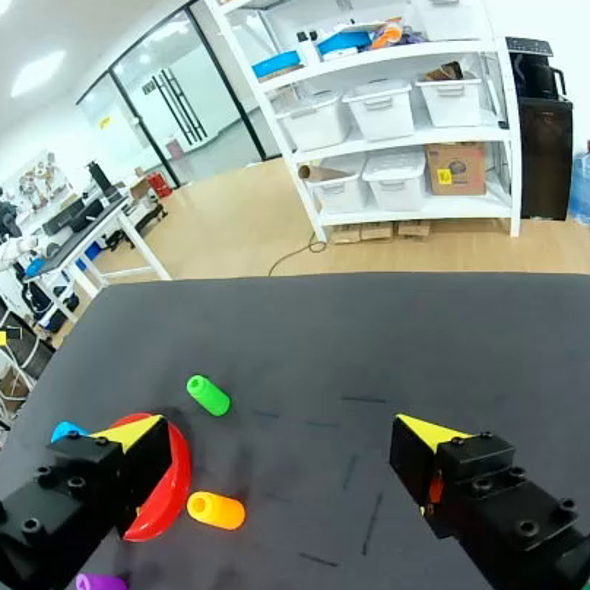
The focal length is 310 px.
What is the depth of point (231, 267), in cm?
195.0
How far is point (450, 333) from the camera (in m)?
0.30
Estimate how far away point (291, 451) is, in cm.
28.0
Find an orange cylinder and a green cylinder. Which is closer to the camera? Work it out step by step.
Orange cylinder: pixel (218, 511), depth ≈ 21.9 cm
Green cylinder: pixel (202, 389), depth ≈ 31.5 cm
Depths: 21.9 < 31.5
Answer: orange cylinder
